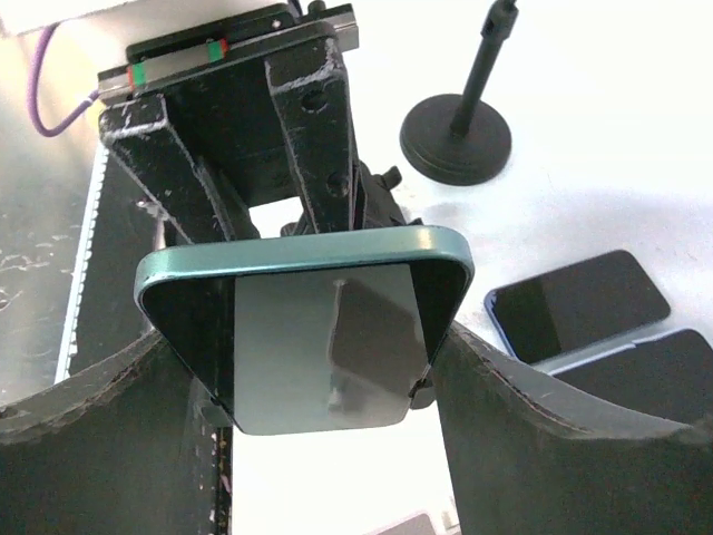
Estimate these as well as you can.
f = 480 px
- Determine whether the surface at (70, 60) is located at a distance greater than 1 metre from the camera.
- Nope.
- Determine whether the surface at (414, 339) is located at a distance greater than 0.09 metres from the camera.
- Yep.
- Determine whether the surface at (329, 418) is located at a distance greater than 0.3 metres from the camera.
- Nope.
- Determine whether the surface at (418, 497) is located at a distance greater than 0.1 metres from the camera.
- Yep.
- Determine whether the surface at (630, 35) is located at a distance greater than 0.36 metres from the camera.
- Yep.
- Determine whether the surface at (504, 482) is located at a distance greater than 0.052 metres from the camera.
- Yep.
